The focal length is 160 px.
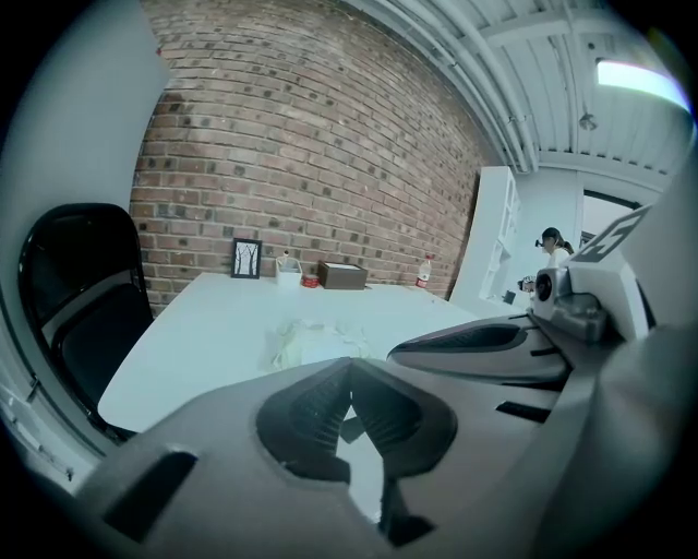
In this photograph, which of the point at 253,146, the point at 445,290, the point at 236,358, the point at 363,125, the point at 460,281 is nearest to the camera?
the point at 236,358

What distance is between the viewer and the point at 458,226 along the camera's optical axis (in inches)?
47.13

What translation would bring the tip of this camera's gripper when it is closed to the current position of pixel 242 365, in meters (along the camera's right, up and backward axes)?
(-0.189, -0.097, -0.123)

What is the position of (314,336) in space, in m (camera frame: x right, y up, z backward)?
(-0.056, -0.098, -0.258)

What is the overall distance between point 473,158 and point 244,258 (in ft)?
6.214

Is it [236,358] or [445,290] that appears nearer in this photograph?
[236,358]

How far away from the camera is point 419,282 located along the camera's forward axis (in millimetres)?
903

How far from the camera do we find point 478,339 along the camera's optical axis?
0.300 ft

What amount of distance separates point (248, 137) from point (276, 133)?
0.109 m

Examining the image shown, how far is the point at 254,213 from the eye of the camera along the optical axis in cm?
55.8

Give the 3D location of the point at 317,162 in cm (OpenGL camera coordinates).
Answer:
(-12.9, 48.1, -59.9)

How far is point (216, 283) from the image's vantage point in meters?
0.473

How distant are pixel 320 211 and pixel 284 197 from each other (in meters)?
0.161

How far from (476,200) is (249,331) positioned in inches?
74.40

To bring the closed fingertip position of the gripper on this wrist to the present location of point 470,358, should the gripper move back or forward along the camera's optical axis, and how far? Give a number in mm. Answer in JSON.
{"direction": "back", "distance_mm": 41}

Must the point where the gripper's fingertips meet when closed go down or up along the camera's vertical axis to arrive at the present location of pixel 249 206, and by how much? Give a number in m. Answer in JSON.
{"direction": "up", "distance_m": 0.320}

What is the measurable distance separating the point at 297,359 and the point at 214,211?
0.614 m

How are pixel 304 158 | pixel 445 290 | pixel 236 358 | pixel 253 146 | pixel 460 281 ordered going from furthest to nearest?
pixel 445 290 → pixel 460 281 → pixel 304 158 → pixel 253 146 → pixel 236 358

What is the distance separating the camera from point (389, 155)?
730mm

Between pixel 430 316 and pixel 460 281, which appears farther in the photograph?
pixel 460 281

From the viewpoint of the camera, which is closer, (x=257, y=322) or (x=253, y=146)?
(x=257, y=322)

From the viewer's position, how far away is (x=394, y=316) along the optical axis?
559mm

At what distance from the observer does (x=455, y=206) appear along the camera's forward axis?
3.632ft

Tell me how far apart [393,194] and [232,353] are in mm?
929

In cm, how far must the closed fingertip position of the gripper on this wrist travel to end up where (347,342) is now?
16.2

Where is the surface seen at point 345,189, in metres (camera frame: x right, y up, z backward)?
(-0.017, 0.398, -0.693)

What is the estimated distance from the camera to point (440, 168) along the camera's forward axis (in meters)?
0.919
